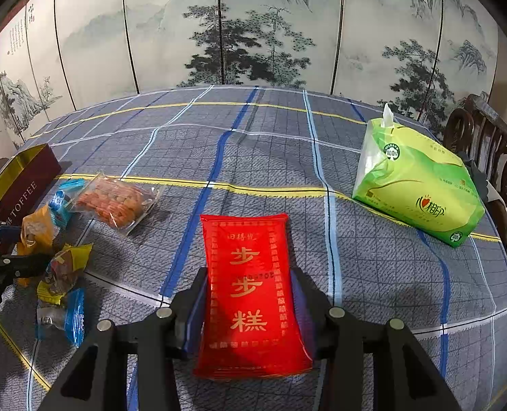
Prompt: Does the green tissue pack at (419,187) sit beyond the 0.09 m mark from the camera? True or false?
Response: true

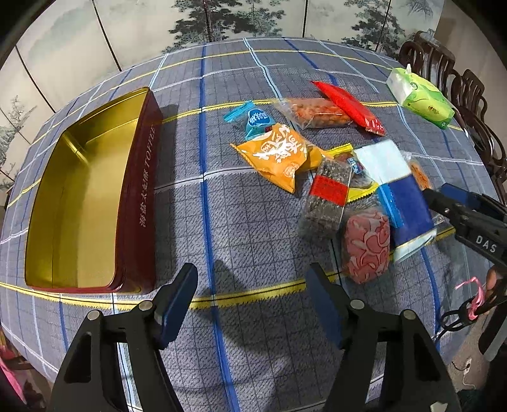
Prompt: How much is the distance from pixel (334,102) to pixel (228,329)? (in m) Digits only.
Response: 0.267

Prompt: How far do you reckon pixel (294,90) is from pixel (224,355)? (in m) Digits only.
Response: 0.317

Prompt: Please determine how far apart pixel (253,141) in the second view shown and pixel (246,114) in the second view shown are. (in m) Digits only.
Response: 0.049

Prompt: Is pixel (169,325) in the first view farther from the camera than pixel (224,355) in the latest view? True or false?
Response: false

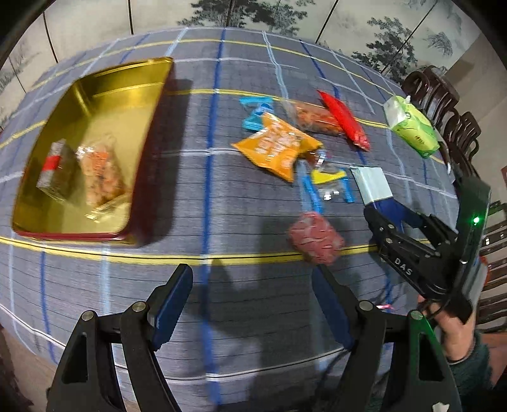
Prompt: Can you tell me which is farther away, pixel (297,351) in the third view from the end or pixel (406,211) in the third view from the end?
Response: pixel (406,211) in the third view from the end

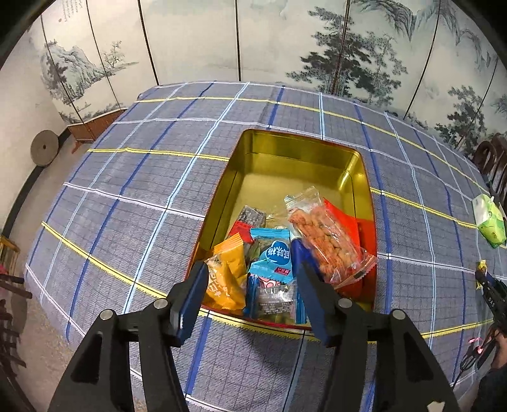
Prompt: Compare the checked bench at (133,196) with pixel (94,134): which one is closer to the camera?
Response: checked bench at (133,196)

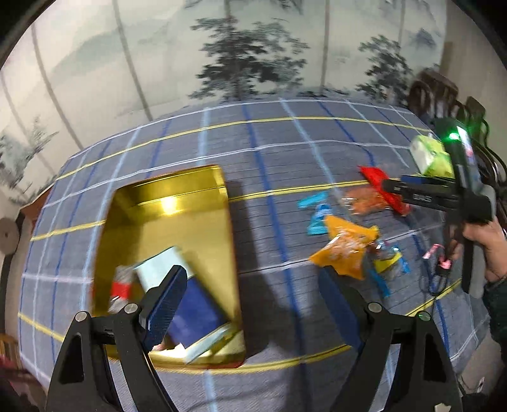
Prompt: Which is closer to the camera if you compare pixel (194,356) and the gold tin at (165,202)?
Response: pixel (194,356)

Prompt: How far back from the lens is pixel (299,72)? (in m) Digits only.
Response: 0.787

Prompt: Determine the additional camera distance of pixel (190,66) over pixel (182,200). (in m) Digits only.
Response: 0.383

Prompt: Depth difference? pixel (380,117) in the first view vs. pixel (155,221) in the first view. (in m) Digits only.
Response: 0.193

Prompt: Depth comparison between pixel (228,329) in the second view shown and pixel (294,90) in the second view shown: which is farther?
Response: pixel (294,90) in the second view shown

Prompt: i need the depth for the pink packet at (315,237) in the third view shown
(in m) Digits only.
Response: 0.162

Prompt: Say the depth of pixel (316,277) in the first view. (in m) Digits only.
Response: 0.123

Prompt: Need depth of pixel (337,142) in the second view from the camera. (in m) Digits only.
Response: 0.193

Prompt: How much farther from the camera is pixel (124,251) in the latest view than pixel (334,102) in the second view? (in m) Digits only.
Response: 0.037

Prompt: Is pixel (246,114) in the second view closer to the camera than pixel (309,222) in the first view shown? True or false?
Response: false

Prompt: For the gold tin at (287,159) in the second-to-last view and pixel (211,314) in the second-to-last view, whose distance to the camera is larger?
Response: gold tin at (287,159) in the second-to-last view

